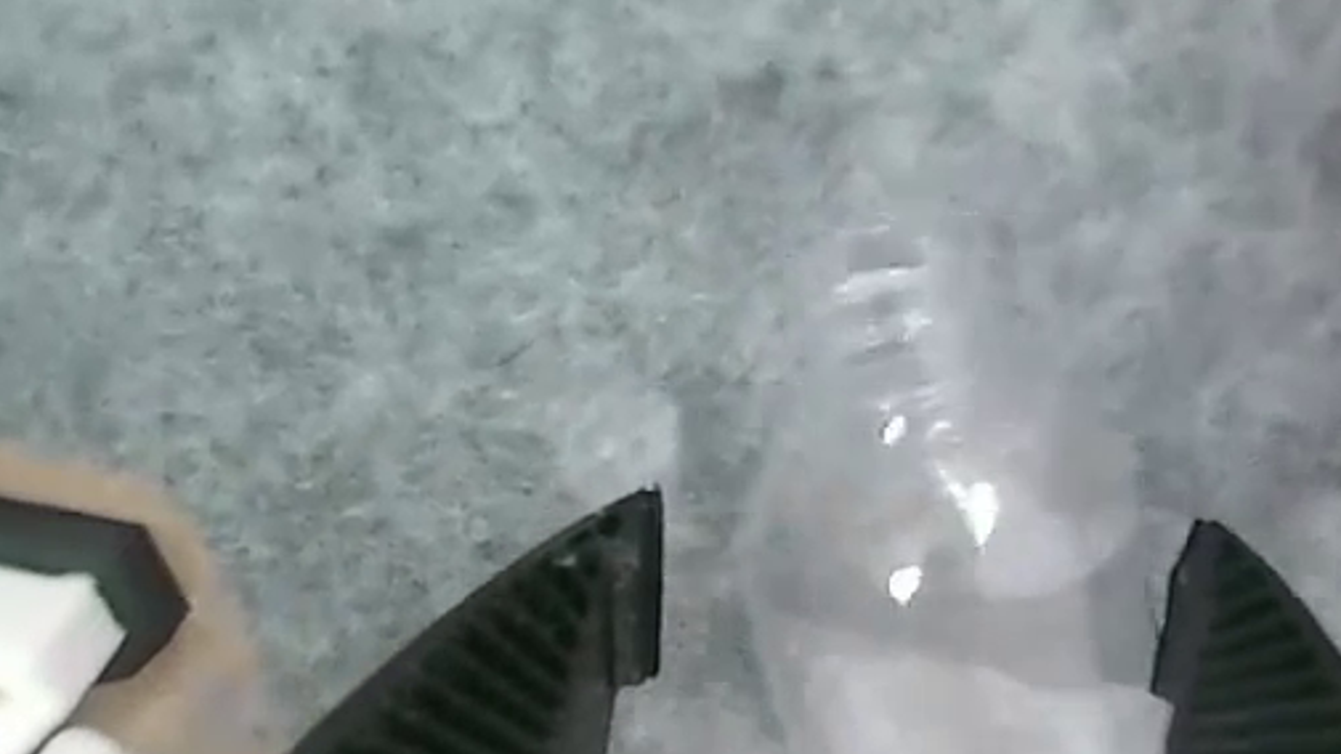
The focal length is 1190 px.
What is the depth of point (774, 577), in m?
0.149
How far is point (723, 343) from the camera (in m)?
0.138
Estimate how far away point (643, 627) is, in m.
0.126
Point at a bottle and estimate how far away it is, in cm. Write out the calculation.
Position in the image: (936, 527)
Edges: (756, 630), (1143, 582)
Apparent size = √((1143 − 756)² + (630 − 582)²) = 390 px
Physical size ≈ 5.0 cm
Distance = focal length × physical size ÷ apparent size = 1190 × 5.0 ÷ 390 = 15.3 cm
